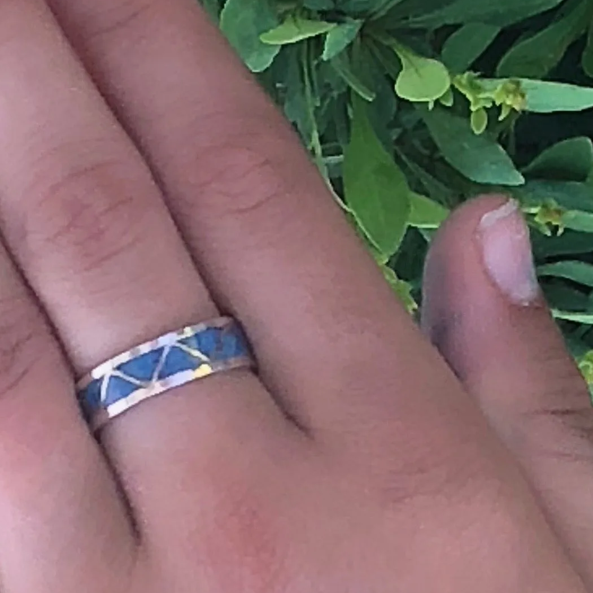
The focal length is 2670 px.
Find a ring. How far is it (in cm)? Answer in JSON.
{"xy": [162, 367], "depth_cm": 33.4}
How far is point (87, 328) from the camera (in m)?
0.34
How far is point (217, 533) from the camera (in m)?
0.33
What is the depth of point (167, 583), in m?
0.33
